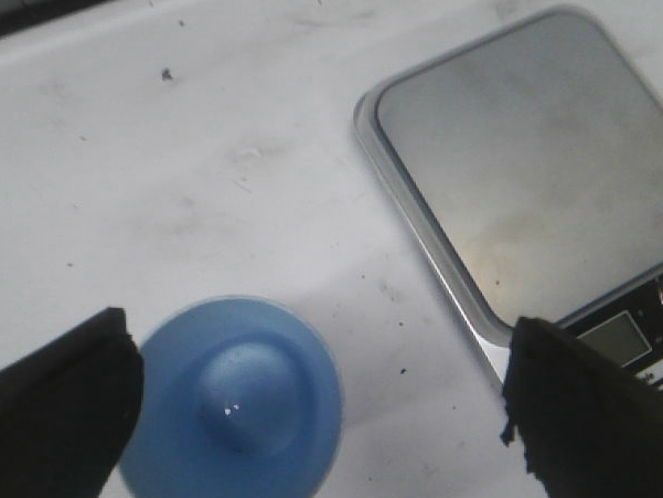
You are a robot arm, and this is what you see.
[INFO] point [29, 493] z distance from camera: 72 mm.
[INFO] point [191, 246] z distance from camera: 271 mm.
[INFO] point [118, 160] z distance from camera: 281 mm.
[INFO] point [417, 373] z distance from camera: 262 mm.
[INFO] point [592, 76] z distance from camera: 268 mm.
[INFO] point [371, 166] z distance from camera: 288 mm.
